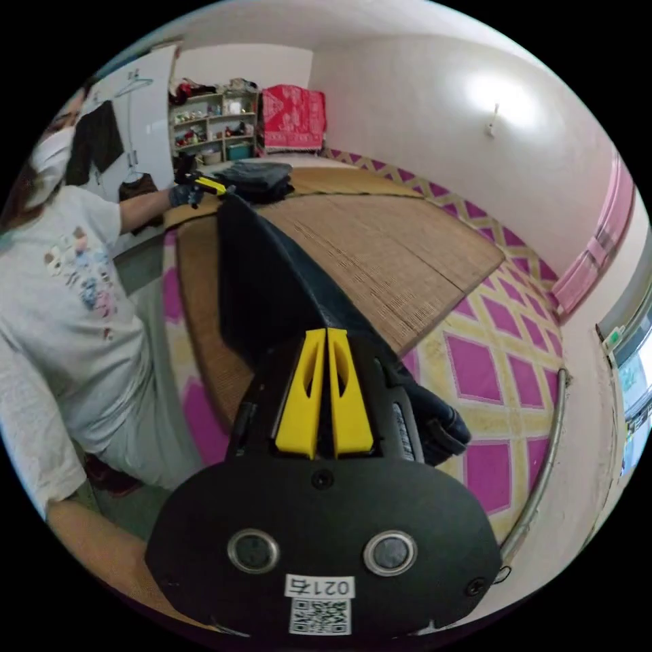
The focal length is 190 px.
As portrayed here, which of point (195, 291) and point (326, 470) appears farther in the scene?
point (195, 291)

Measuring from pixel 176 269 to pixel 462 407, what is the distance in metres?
0.78

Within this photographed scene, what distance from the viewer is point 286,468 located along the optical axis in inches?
1.86

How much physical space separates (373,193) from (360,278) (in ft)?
2.99

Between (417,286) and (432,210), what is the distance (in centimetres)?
104.5

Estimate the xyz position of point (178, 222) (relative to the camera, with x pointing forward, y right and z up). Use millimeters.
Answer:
(563, -608, 450)

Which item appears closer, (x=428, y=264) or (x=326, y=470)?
(x=326, y=470)

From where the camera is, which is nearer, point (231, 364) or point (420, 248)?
point (231, 364)

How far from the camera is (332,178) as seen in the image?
108.6 cm

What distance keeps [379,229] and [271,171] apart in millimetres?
541

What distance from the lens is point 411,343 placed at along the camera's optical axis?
0.37 meters

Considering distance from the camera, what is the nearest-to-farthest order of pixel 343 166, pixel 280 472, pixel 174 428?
pixel 280 472, pixel 174 428, pixel 343 166

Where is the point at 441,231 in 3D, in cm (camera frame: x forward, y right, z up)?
(81.8, 60.2, 52.8)

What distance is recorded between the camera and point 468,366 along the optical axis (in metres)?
0.36

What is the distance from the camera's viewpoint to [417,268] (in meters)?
0.55

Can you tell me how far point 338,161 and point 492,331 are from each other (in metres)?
2.43

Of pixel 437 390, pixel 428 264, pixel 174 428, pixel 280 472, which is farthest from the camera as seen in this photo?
pixel 428 264

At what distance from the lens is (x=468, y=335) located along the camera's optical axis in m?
0.42

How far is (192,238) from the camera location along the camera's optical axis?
51.0 cm

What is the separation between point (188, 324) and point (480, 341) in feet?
2.29

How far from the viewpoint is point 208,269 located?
16.84 inches

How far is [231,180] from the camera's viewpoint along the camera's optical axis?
2.000ft

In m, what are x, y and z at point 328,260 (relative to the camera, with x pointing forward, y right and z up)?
(0.499, 0.004, 0.196)
